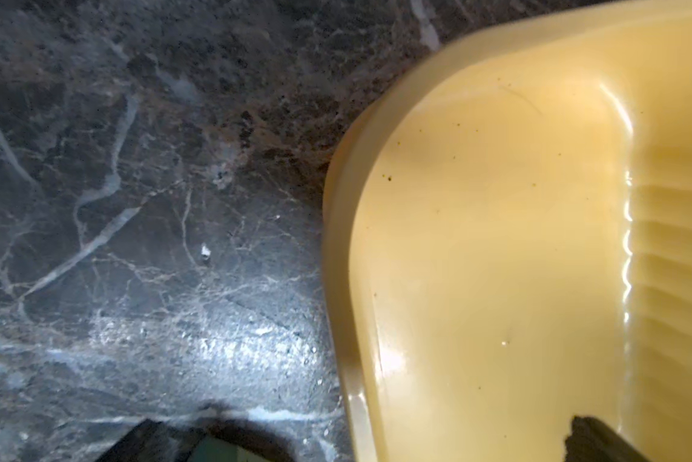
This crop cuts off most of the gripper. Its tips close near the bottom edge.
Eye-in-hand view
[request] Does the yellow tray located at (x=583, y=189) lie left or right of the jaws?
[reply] Right
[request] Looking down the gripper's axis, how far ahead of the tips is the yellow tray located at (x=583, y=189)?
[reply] 10.0 cm
